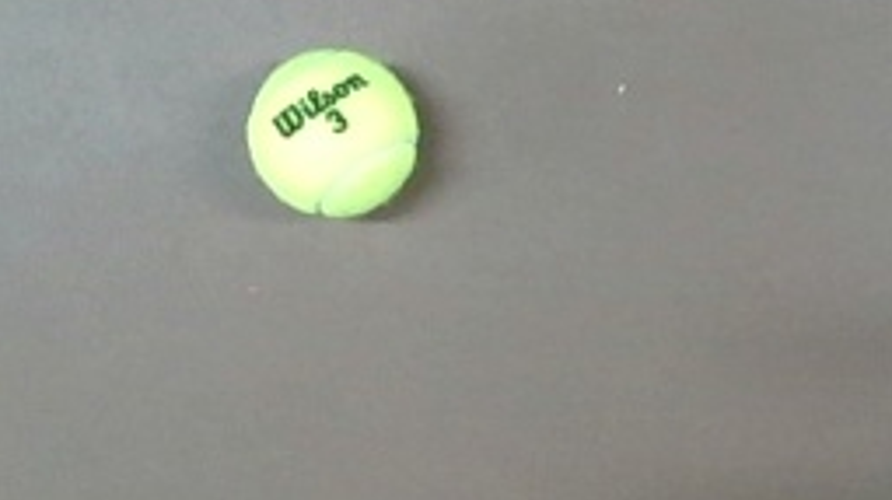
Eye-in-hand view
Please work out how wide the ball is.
About 67 millimeters
